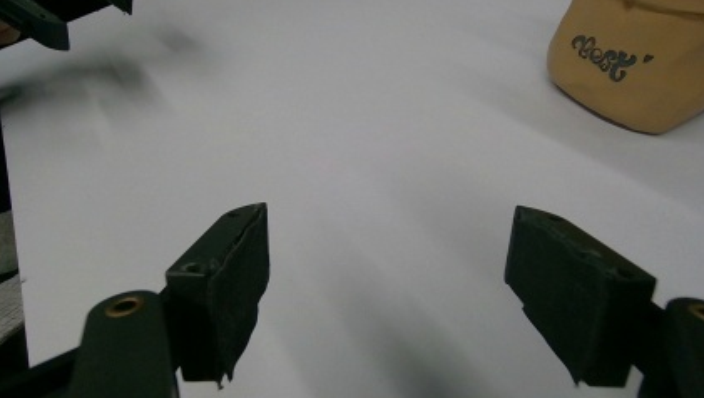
Is the distance from the camera to point x=632, y=231 greater than the distance to point x=30, y=139?
(A) Yes (B) No
B
In the actual world, point x=288, y=343 is how far from point x=30, y=139?
(A) 25 in (B) 12 in
B
How far does point x=448, y=286 sit from point x=632, y=231 in inches? Roughly is fine.
3 in
For this image, determine the depth of point x=448, y=286.
(A) 3 in (B) 6 in (C) 12 in (D) 1 in
B
Find which of point x=288, y=343 and point x=331, y=223 lies farther from the camera.
(A) point x=331, y=223 (B) point x=288, y=343
A
Estimate the distance that separates point x=273, y=270 and point x=213, y=34.
(A) 11 in (B) 7 in
A
